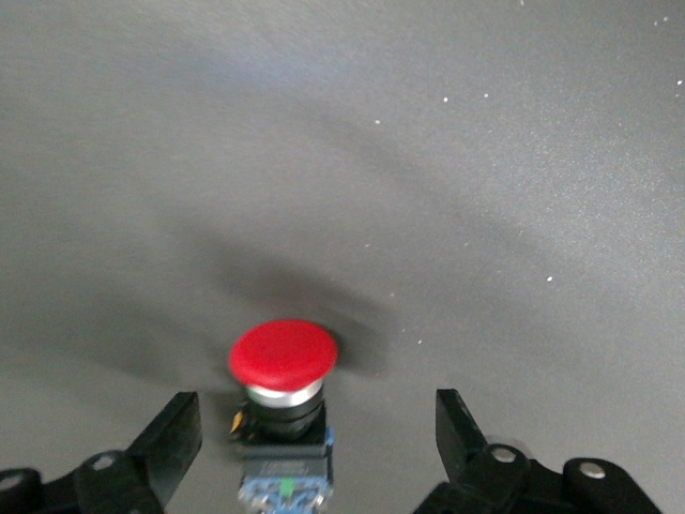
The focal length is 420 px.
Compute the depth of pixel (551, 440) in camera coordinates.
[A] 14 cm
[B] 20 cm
B
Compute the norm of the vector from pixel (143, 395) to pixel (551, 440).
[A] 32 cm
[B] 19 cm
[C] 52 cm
B
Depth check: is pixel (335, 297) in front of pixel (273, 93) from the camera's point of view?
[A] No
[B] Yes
A
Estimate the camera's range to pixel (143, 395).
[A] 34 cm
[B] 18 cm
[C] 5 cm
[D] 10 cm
B
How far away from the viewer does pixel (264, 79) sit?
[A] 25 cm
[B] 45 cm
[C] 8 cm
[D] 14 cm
D
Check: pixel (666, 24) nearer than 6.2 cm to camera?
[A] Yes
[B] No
B
